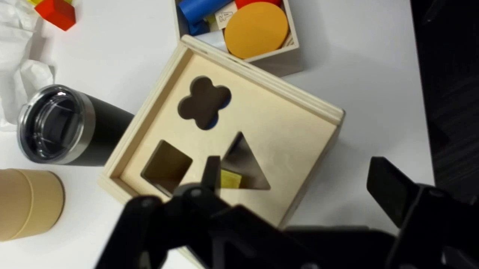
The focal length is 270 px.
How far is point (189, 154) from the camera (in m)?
0.209
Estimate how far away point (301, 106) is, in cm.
18.9
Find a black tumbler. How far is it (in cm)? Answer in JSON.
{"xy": [108, 128], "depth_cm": 25.8}
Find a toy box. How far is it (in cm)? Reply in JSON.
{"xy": [262, 80], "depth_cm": 19.6}
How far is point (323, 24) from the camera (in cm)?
33.3
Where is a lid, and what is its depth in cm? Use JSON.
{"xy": [290, 130], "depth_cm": 19.0}
